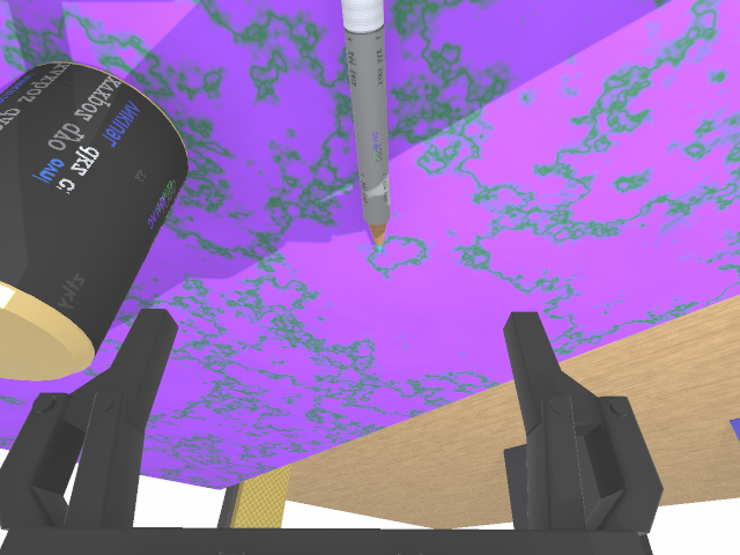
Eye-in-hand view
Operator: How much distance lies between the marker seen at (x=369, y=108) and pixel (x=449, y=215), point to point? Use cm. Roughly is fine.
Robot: 8 cm
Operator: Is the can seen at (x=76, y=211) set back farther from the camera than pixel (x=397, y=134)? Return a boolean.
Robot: false
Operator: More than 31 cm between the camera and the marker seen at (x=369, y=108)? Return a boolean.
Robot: false
